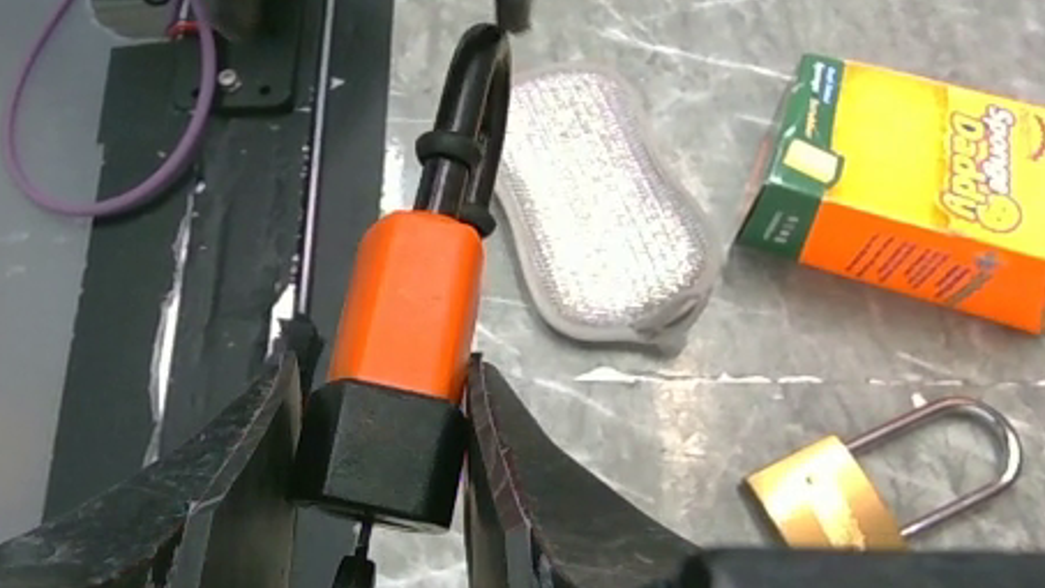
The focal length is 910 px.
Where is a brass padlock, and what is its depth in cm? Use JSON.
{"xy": [817, 499], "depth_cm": 38.6}
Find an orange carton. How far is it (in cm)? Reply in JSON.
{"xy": [935, 192], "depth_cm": 37.3}
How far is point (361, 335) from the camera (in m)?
0.122
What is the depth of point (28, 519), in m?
0.440
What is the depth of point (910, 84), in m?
0.393
